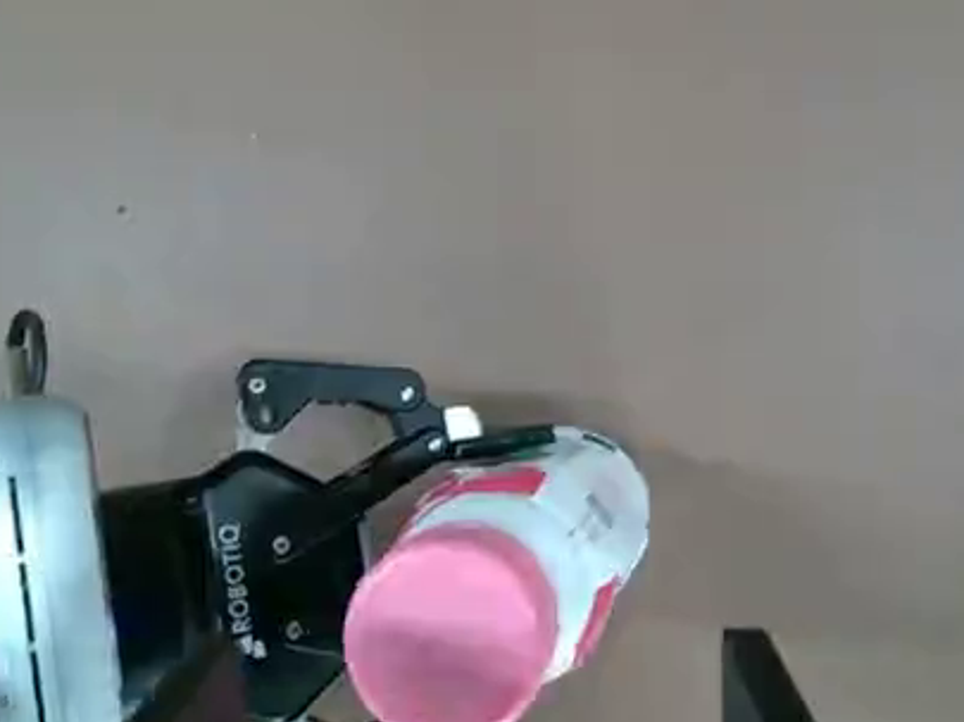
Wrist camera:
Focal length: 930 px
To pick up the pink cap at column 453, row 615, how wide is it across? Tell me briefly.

roughly 42 mm

